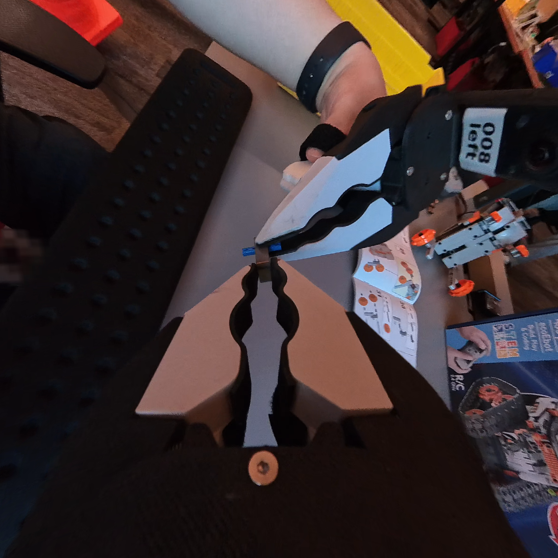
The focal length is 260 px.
Which is at a greater distance from the camera, the black perforated chair near (126, 213) or the spot at (167, 342)?
1) the spot at (167, 342)
2) the black perforated chair near (126, 213)
2)

Which is at a greater distance from the camera, the spot at (517, 190) or the open booklet near (386, 320)?
1) the spot at (517, 190)
2) the open booklet near (386, 320)
1)

Which is at a greater distance from the camera, the large dark blue box near (509, 397) or the small grey beam near (263, 276)?
1) the small grey beam
2) the large dark blue box
2)

Which is at a greater distance from the camera, the blue pin near (248, 252) or the spot at (532, 264)?
1) the blue pin near (248, 252)
2) the spot at (532, 264)
2)

Which is at a greater distance from the camera, the spot at (367, 243) or the spot at (442, 421)?
1) the spot at (442, 421)
2) the spot at (367, 243)
2)

Which is at a greater distance from the camera, the spot at (302, 297) or the spot at (435, 51)?
1) the spot at (435, 51)
2) the spot at (302, 297)
1)

Give an estimate of the distance between the open booklet near (386, 320) and the small grey beam near (263, 276).
1) 2156 mm
2) 1085 mm
3) 546 mm
4) 275 mm
4)

how far apart the large dark blue box near (509, 397) and the blue pin near (248, 252)
1) 690 mm
2) 389 mm
2)

